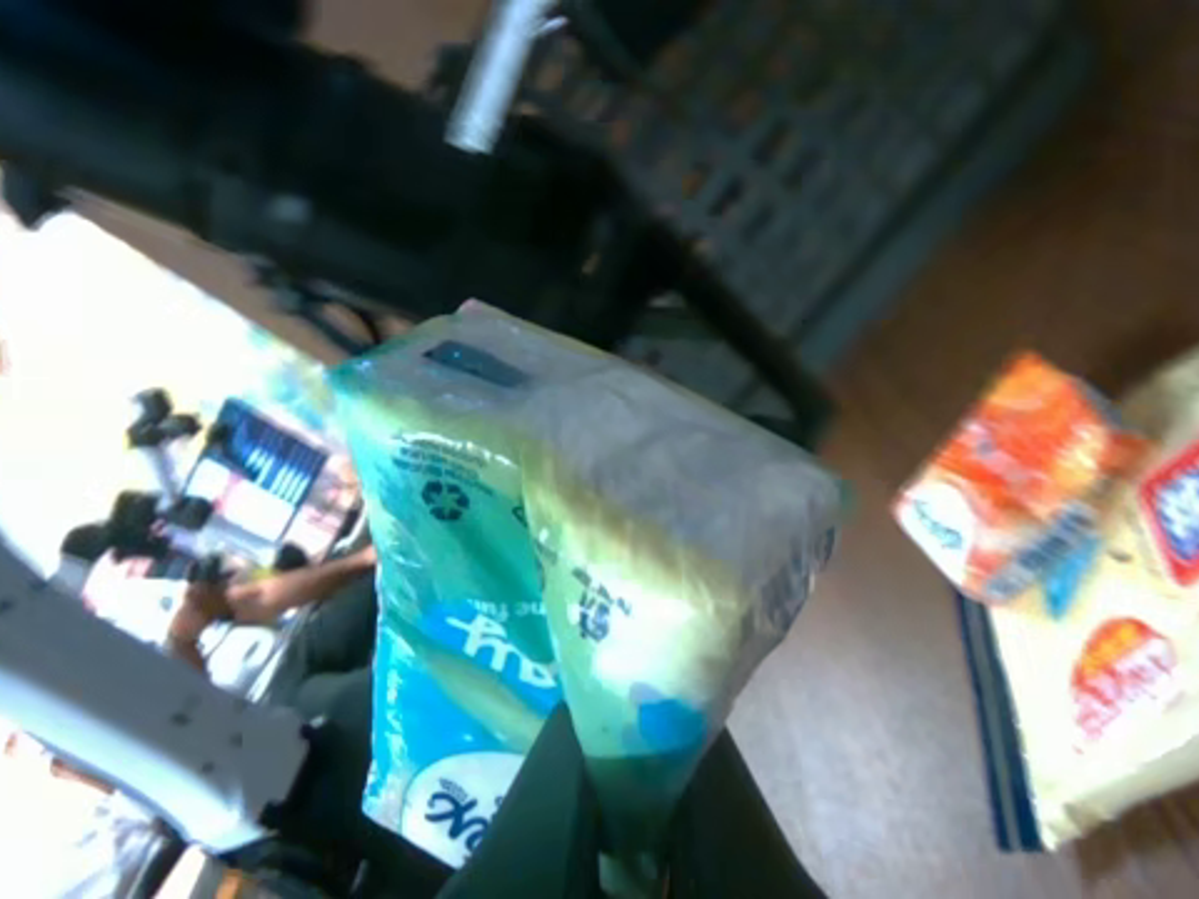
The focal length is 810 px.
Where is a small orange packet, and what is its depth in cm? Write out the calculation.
Location: (1000, 508)
Edge pixels: (944, 572), (1096, 396)
Apparent span = sqrt((1096 - 944)**2 + (572 - 396)**2) = 233 px
Real span ~ 7.3 cm
Distance = focal length * real span / apparent span = 810 * 7.3 / 233 = 25.4 cm
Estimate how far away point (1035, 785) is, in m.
0.235
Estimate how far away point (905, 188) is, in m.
0.452
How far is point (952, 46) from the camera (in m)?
0.416
